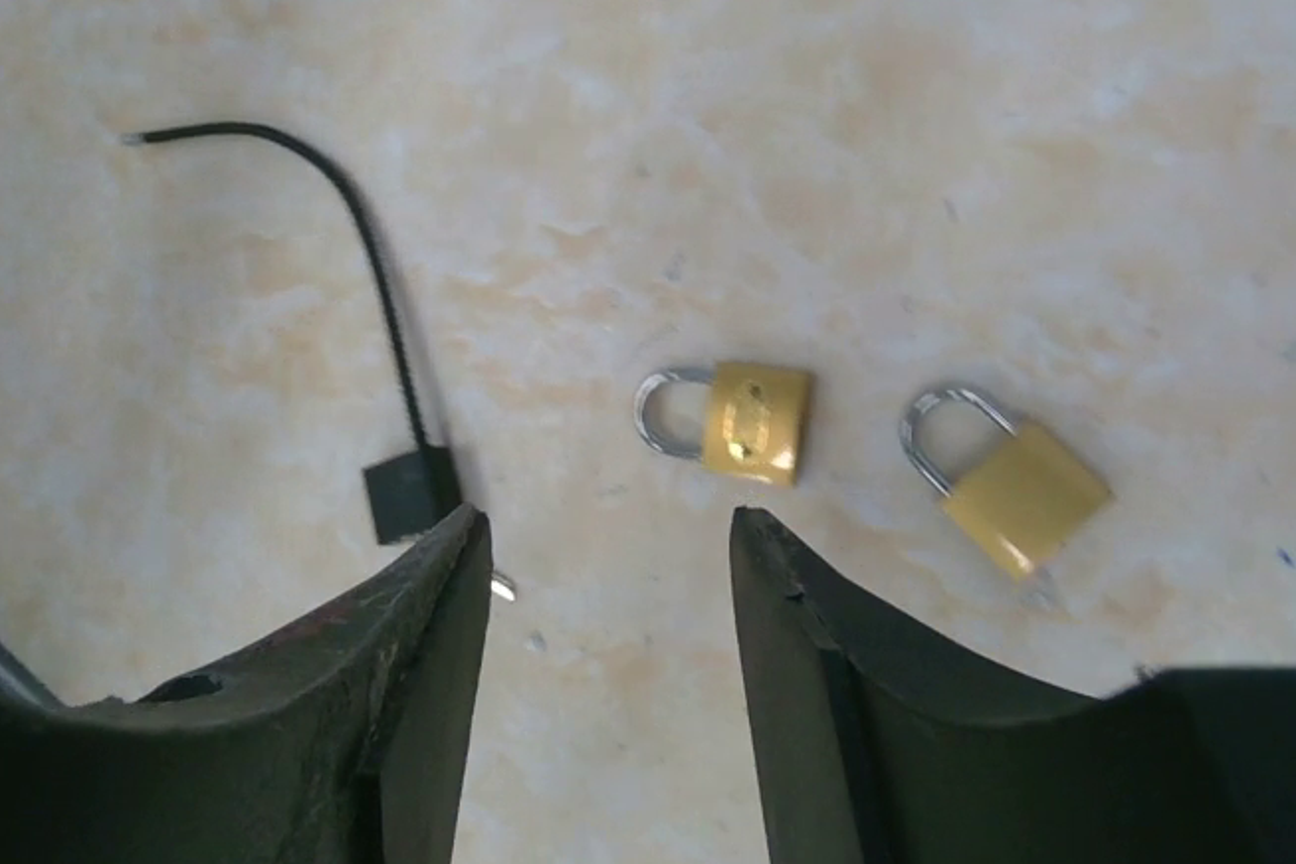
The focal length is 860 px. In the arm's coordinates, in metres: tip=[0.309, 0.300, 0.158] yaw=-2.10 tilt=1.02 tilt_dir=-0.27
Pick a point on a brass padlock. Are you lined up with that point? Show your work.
Brass padlock: at (1031, 492)
Going straight down, the gripper lands at: (792, 507)
Gap right in the image ≈ 0.072 m
Gap up in the image ≈ 0.005 m
Image right, in the arm's axes = (cos(yaw), sin(yaw)) = (cos(-2.10), sin(-2.10)) = (-0.505, -0.863)
Image up, in the arm's axes = (-sin(yaw), cos(yaw)) = (0.863, -0.505)
Move = gap right × image right + gap up × image up = 0.072 × (-0.505, -0.863) + 0.005 × (0.863, -0.505) = (-0.032, -0.065) m
New position = tip + move = (0.309, 0.300) + (-0.032, -0.065) = (0.277, 0.235) m
Distance to move = √((-0.032)² + (-0.065)²) = 0.072 m
Lined up (within 0.02 m)? 0.072 ≥ 0.02, so no
